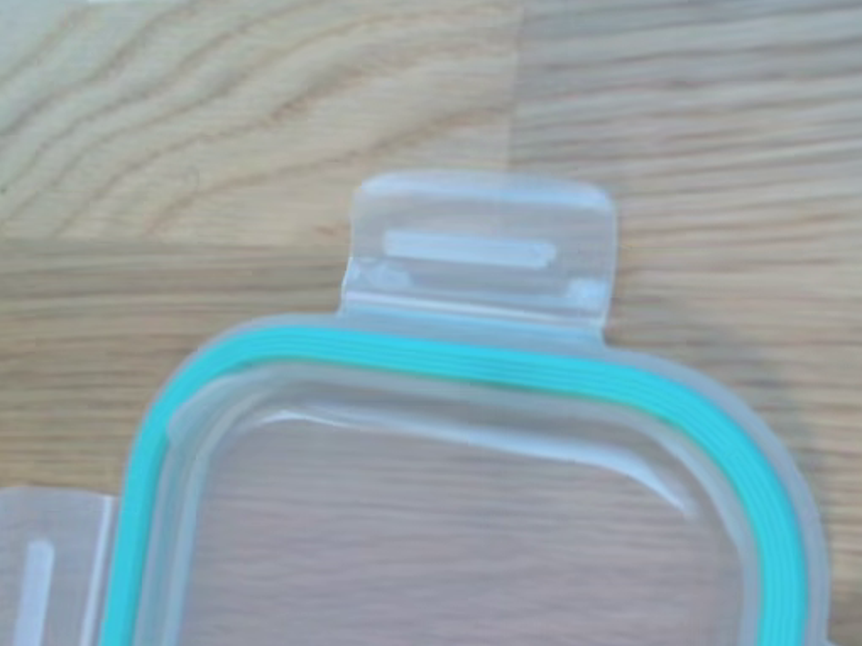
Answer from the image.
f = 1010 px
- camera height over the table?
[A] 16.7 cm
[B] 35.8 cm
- [A]
